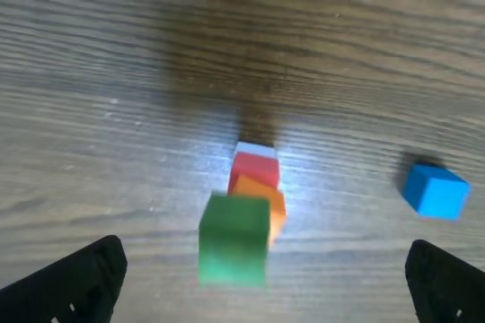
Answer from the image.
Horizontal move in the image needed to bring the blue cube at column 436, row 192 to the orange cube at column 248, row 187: left.
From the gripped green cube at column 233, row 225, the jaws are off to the right as seen in the photo.
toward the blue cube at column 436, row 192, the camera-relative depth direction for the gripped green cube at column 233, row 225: farther
